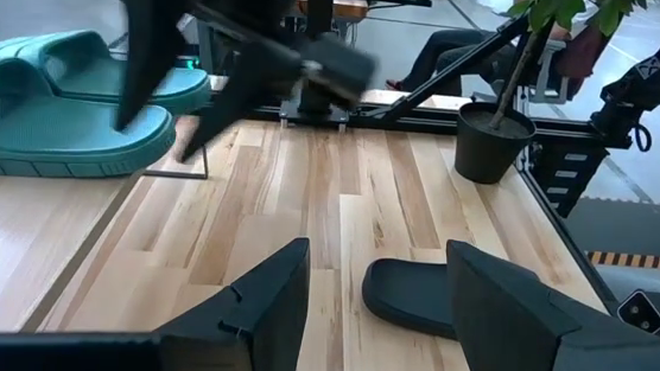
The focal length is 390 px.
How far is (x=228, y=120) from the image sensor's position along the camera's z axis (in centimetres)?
23.6

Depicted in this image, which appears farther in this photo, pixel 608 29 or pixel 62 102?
pixel 608 29

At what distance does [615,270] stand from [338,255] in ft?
6.02

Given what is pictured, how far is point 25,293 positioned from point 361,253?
0.34 metres

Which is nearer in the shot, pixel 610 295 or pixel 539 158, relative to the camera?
pixel 610 295

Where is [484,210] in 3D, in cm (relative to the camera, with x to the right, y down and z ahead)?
(24.0, 3.9, 58.4)

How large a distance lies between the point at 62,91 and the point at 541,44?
2.011 feet

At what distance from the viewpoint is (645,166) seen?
2.59 meters

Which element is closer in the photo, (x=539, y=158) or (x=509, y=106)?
(x=509, y=106)

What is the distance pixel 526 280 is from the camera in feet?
0.25

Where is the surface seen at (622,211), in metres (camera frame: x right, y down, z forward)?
(1.623, 0.145, 2.031)

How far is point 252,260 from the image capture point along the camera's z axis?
18.59 inches

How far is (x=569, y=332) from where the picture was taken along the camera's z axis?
0.06 m

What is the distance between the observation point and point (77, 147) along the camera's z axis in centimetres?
32.0

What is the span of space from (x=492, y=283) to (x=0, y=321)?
27.8 centimetres

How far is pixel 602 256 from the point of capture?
172.1 cm

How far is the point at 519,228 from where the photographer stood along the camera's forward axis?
0.56m

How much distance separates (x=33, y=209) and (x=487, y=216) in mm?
540

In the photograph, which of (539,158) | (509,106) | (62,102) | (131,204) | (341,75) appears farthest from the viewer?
(539,158)

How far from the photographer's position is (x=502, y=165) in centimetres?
61.1

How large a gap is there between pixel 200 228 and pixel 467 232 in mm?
367

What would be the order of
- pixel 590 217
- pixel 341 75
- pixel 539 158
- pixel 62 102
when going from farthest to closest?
pixel 590 217 > pixel 539 158 > pixel 62 102 > pixel 341 75

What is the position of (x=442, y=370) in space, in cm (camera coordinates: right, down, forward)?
(11.3, 18.6, 37.5)
